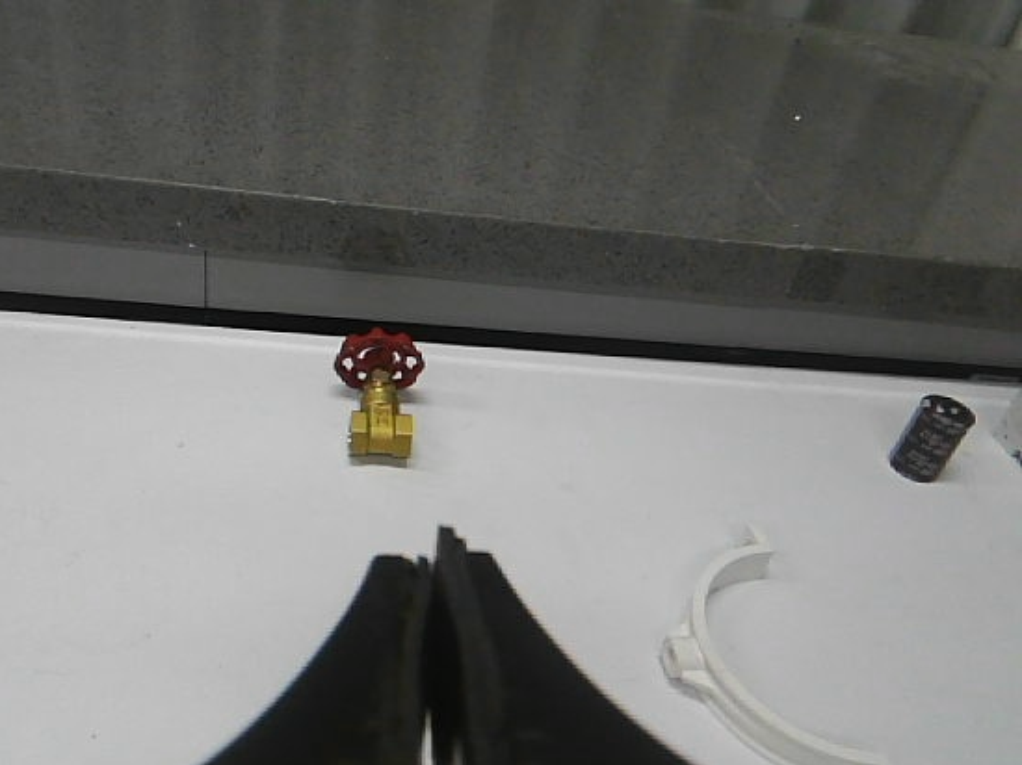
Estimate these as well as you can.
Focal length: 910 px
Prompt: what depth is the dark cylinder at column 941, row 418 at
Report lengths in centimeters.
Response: It's about 52.3 centimeters away.

